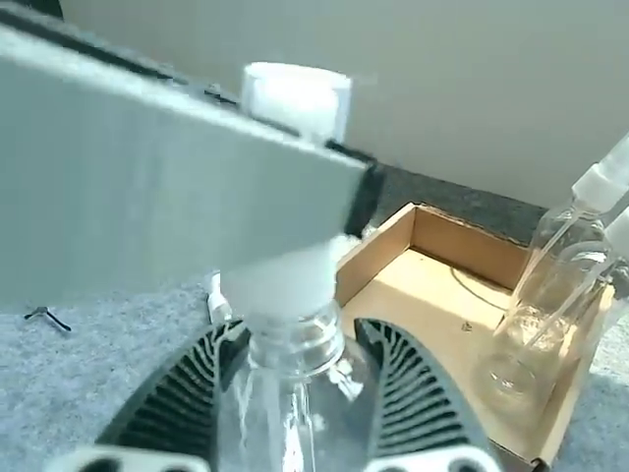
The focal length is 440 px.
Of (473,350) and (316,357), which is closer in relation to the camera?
(316,357)

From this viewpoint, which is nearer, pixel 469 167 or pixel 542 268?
pixel 542 268

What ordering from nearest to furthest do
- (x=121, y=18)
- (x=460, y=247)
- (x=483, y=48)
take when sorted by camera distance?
(x=460, y=247), (x=483, y=48), (x=121, y=18)

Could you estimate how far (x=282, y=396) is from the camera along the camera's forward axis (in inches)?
4.08

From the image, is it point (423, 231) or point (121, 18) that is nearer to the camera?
point (423, 231)

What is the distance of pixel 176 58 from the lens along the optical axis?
0.570 meters

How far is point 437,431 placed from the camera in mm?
81

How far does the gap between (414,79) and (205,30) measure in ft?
0.856

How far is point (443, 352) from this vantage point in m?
0.292

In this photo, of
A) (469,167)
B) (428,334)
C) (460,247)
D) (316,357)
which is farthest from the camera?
(469,167)

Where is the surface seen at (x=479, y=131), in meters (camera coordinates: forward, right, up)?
(0.430, 0.149, 0.102)

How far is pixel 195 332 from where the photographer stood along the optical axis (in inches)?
11.94

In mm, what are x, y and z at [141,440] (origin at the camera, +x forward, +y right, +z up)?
(78, -32, -36)

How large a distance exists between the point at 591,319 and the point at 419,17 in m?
0.291

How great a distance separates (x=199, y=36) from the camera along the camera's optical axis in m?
0.535

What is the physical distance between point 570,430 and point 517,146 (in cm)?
26.0

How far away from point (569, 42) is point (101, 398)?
423mm

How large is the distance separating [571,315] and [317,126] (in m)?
0.271

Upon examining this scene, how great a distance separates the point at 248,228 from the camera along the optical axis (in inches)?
2.67

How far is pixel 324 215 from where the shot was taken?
0.271 ft

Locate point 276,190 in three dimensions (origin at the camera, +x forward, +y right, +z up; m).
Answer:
(0.069, -0.008, 0.007)

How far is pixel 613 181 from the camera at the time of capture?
23.3 centimetres

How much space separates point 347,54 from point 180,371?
42.3cm
